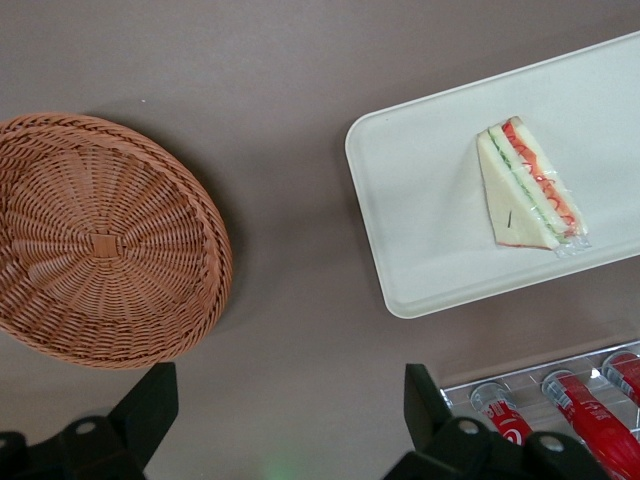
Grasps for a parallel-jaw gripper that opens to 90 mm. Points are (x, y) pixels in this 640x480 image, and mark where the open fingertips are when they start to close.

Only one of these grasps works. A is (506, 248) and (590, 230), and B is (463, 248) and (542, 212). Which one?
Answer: A

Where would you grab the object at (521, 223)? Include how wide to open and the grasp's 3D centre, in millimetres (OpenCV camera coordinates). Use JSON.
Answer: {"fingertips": [[511, 251], [590, 221]], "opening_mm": 85, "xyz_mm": [237, -9, 401]}

